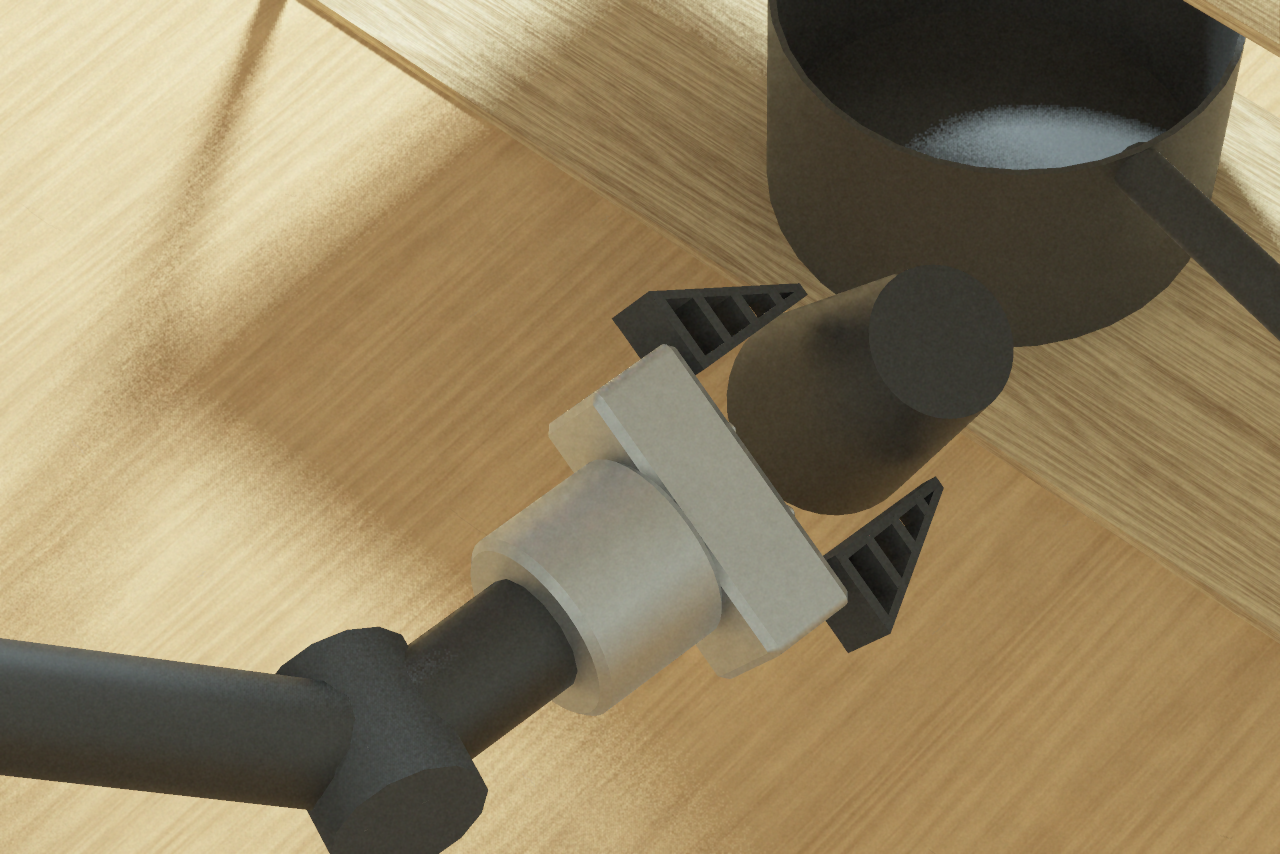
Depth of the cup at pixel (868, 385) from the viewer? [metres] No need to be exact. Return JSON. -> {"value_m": 1.4}
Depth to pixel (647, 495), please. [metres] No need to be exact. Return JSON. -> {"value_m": 1.4}
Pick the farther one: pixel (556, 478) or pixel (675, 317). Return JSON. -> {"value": "pixel (556, 478)"}
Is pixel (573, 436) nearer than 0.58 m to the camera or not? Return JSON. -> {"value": false}
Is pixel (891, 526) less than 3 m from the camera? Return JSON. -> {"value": true}
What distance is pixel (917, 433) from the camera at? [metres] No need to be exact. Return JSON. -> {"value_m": 1.4}
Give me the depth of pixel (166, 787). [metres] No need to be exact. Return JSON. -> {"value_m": 1.3}
